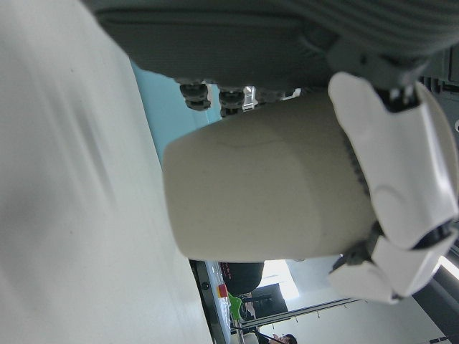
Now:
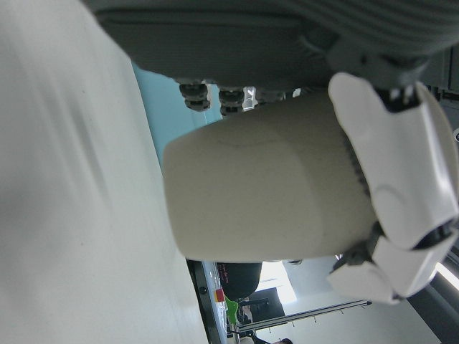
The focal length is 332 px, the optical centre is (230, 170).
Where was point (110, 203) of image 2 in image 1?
[103, 191]
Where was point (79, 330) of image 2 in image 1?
[70, 326]
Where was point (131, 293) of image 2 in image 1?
[129, 287]
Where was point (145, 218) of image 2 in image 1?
[143, 210]
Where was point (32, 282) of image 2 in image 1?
[13, 272]
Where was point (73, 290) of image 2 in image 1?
[62, 282]
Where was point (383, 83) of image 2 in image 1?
on the gripper
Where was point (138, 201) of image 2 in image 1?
[135, 192]
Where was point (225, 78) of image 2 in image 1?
on the gripper
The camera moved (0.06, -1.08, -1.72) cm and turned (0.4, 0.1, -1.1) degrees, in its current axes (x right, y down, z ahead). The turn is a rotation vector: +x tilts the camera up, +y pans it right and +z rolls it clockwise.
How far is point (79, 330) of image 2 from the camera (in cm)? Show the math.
Same point in image 1: (70, 326)
Lens distortion: small
With the camera's turn undone = (70, 326) rotated by (-0.4, -0.1, 1.1) degrees = (66, 326)
Shift in x = 66 − 79 = -13 px
Pixels from centre = 66 − 230 = -164 px
Depth = (focal length × move right − pixels from centre × move ahead) / shift = (332 × 0.06 − (-164) × (-1.72)) / (-13) = (19.92 − 282.08) / (-13) = -262.16 / (-13) = 20.2 cm
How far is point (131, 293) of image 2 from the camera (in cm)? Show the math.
Same point in image 1: (129, 287)
Lens distortion: small
With the camera's turn undone = (129, 287) rotated by (-0.4, -0.1, 1.1) degrees = (126, 288)
Shift in x = 126 − 131 = -5 px, too small to triangulate
Estimated depth ≈ 29.1 cm
